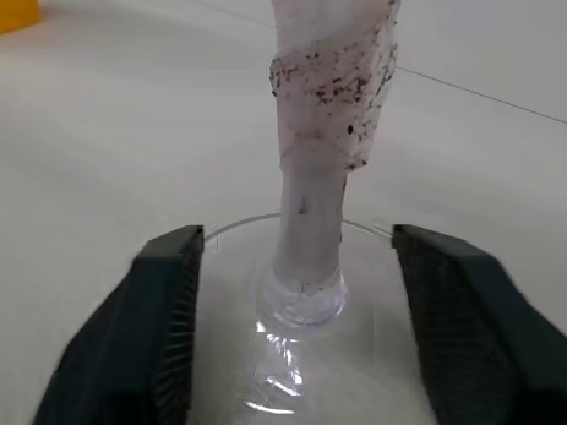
The point at column 327, row 103 appears at a camera distance of 71 mm.
The point at column 233, row 289 is at a depth of 114 mm.
Measured point to point, the point at column 501, row 309 and the point at column 327, row 103 are 38 mm apart.
The depth of the point at column 287, row 239 is 98 mm.
The depth of the point at column 303, row 222 is 91 mm.
